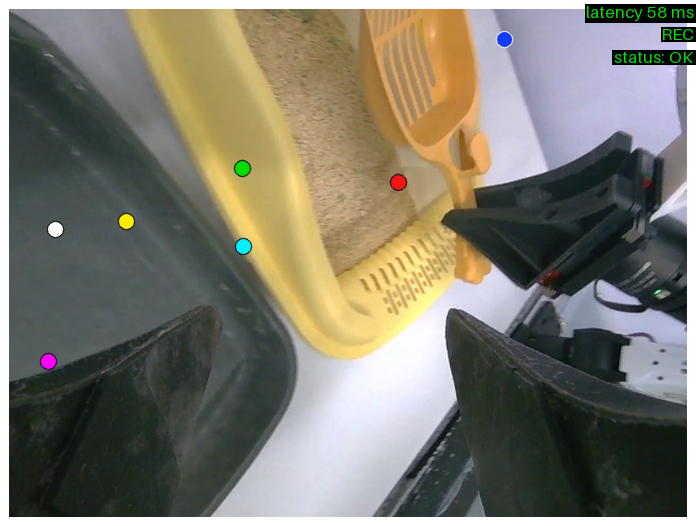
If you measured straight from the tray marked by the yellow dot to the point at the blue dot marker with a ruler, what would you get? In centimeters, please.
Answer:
67.1 centimeters
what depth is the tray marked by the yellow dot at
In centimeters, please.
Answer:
32.5 centimeters
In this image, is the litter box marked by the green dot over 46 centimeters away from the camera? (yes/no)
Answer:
no
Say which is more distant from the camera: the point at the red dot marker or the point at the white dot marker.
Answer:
the point at the red dot marker
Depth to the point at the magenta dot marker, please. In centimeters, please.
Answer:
29.2 centimeters
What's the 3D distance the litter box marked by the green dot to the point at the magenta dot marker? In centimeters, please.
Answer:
19.5 centimeters
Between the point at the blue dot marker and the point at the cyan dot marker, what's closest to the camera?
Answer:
the point at the cyan dot marker
